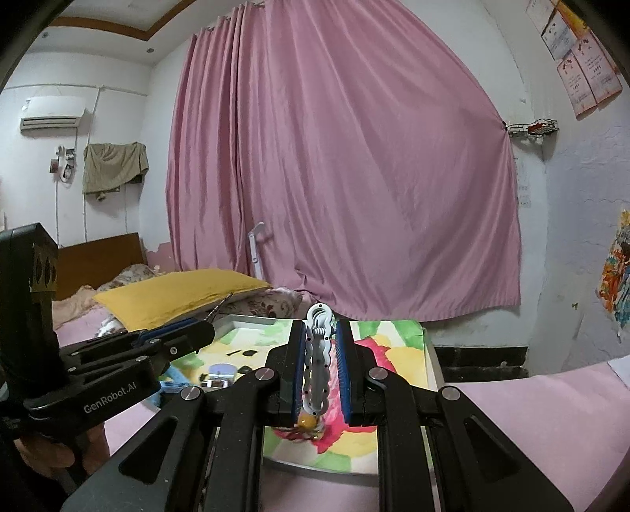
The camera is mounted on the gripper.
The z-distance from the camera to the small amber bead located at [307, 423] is 19 centimetres.
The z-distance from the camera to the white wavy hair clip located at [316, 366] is 11 centimetres.
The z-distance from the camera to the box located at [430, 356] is 27 centimetres.
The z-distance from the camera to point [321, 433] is 18 centimetres.
